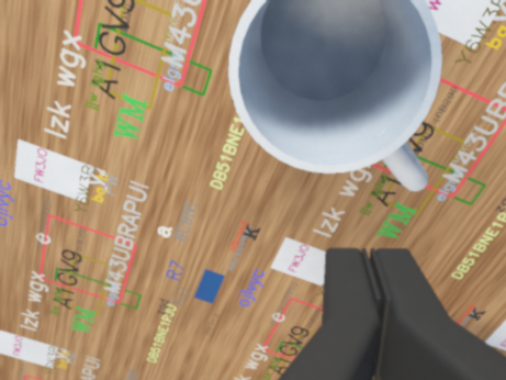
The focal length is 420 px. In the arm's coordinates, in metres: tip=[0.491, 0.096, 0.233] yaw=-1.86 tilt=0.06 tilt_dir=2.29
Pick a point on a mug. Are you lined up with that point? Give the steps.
Mug: pixel (337, 81)
Spot straight below the gripper: (330, 113)
Offset right in the picture ~ 0.002 m
Offset up in the picture ~ 0.017 m
Picture right, in the arm's axes = (cos(yaw), sin(yaw)) = (cos(-1.86), sin(-1.86)) = (-0.285, -0.958)
Picture up, in the arm's axes = (-sin(yaw), cos(yaw)) = (0.958, -0.285)
Move = offset right * picture right + offset up * picture up = 0.002 * (-0.285, -0.958) + 0.017 * (0.958, -0.285) = (0.016, -0.007) m
New position = tip + move = (0.491, 0.096) + (0.016, -0.007) = (0.507, 0.089) m
Distance to move = sqrt(0.016**2 + (-0.007)**2) = 0.017 m
Lined up (within 0.02 m)? 0.017 < 0.02, so yes
